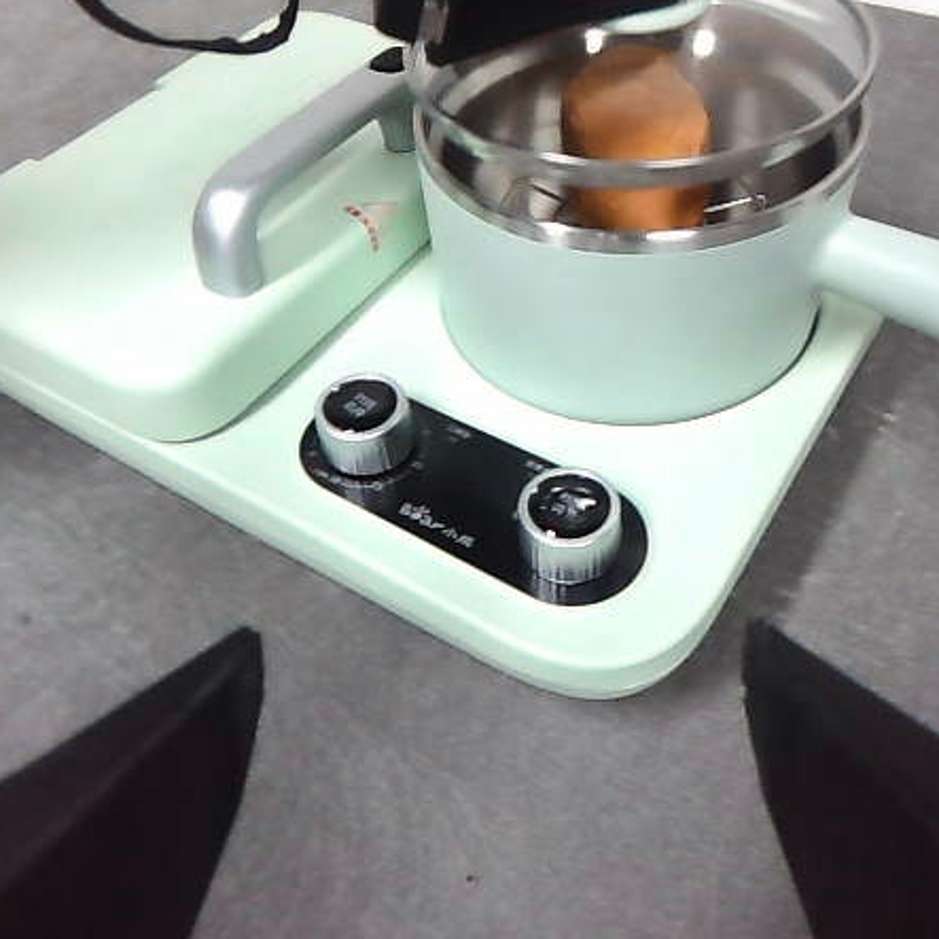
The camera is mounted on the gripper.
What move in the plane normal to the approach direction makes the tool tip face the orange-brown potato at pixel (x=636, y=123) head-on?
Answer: Just 0.047 m right and 0.050 m up.
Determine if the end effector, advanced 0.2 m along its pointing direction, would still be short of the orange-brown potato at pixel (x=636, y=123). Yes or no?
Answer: yes
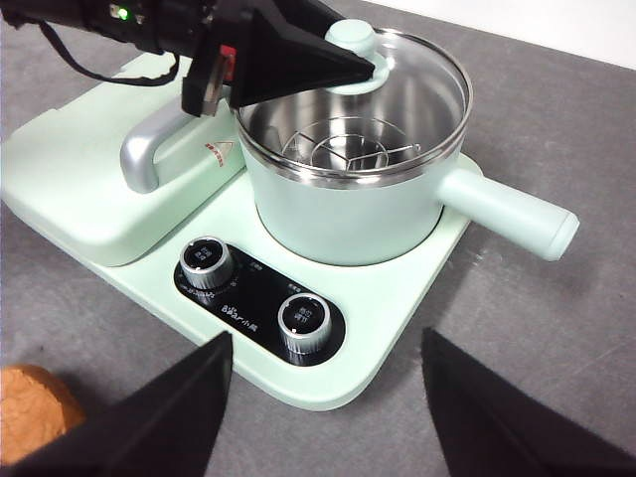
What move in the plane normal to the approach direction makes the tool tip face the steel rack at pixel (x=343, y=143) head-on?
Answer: Just 0.014 m right and 0.011 m up.
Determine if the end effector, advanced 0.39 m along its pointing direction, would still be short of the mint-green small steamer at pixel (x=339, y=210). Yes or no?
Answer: no
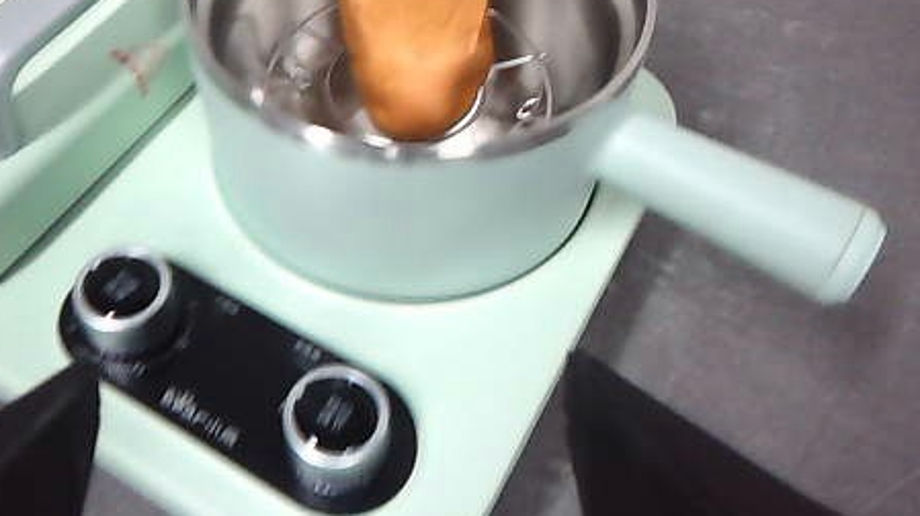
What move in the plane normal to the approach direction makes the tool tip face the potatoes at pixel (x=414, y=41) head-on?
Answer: Just 0.027 m right and 0.000 m up.
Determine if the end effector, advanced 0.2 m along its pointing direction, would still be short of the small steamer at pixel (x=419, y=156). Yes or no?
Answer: no
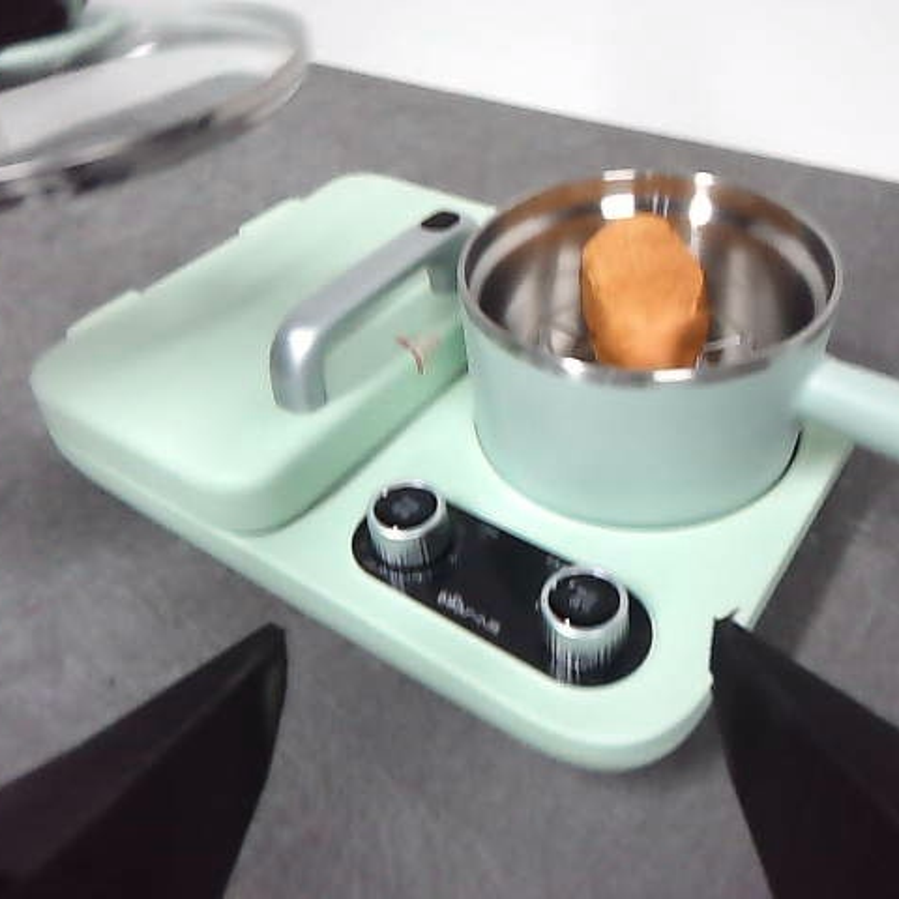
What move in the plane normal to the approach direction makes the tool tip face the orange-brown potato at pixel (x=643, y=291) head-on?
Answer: Just 0.060 m right and 0.006 m up.
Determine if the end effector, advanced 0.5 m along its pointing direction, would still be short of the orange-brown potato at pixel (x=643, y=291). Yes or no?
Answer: no
